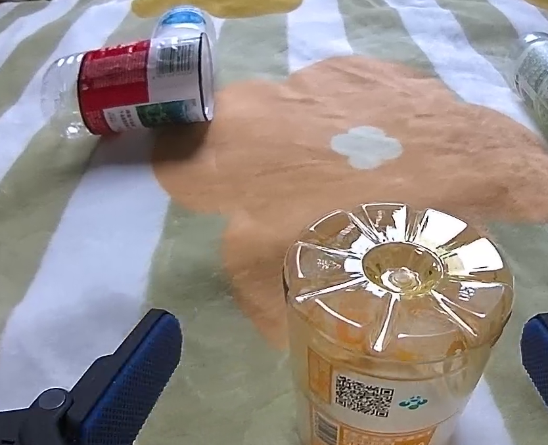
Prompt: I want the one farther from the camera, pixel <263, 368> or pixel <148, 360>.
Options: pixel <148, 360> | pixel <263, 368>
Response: pixel <263, 368>

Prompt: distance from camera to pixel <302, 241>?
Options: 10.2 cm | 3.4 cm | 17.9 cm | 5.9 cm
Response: 10.2 cm

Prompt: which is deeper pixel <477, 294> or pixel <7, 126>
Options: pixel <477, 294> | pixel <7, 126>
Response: pixel <7, 126>

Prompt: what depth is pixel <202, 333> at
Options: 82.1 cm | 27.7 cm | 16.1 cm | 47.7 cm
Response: 16.1 cm

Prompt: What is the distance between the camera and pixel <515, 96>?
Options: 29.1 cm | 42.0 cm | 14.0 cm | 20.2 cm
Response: 29.1 cm

